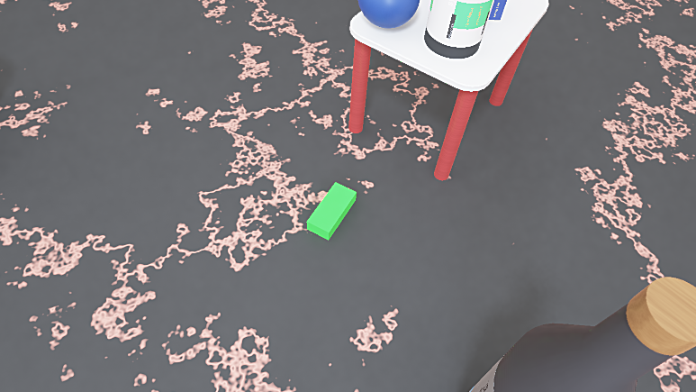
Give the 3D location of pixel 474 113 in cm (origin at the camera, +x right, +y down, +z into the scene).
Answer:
(18.4, -11.9, 70.2)

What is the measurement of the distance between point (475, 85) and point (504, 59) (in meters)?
0.057

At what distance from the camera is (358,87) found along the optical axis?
0.602 meters

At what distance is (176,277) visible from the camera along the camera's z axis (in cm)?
53.1

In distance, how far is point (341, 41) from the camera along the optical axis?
783mm

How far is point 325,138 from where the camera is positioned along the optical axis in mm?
660

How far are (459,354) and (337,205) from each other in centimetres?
21.3

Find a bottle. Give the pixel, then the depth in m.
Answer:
[590,362], 0.251 m

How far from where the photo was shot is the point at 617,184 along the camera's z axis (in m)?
0.638

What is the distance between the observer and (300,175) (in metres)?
0.621

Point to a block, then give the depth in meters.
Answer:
(331, 211), 0.571 meters

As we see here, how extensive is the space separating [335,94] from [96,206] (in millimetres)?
344

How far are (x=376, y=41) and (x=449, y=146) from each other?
5.89 inches

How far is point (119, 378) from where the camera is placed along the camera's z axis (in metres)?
0.468

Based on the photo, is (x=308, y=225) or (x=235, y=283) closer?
(x=235, y=283)

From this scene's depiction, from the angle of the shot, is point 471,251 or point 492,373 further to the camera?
point 471,251

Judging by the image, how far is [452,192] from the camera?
0.617 m

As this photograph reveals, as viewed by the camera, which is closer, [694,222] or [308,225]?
[308,225]

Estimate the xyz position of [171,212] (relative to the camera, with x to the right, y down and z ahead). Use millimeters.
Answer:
(-207, 19, 579)
